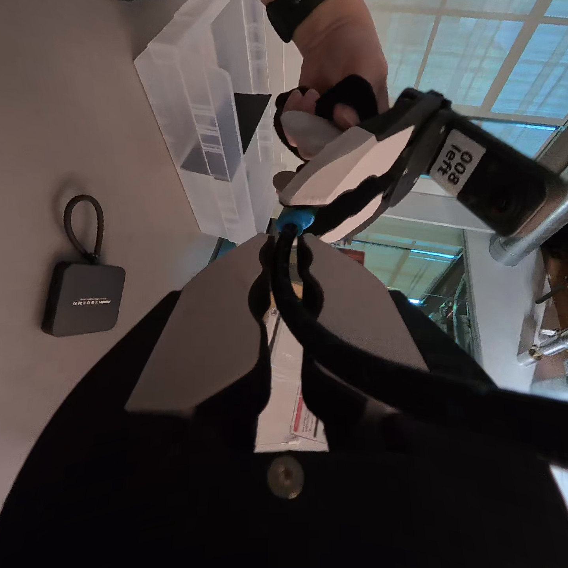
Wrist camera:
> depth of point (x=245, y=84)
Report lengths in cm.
Around 46.7 cm.
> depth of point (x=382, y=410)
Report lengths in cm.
Around 6.6 cm.
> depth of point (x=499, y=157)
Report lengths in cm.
Around 18.8 cm.
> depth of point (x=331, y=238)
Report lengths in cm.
Around 18.1 cm.
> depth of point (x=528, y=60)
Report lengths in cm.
Around 230.4 cm.
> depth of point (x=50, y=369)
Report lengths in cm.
Around 28.2 cm.
